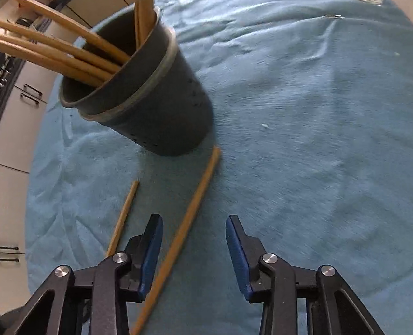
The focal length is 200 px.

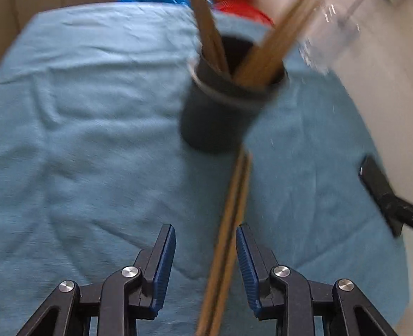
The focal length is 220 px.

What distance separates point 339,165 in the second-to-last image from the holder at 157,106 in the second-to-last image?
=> Around 13.5 centimeters
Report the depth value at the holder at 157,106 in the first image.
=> Around 10.9 centimeters
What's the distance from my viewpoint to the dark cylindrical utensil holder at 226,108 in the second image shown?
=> Around 16.4 centimeters
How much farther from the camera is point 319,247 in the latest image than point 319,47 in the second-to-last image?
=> 6.5 centimeters
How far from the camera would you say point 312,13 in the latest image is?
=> Around 14.1 centimeters
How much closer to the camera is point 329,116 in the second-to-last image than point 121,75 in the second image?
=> 10.1 centimeters
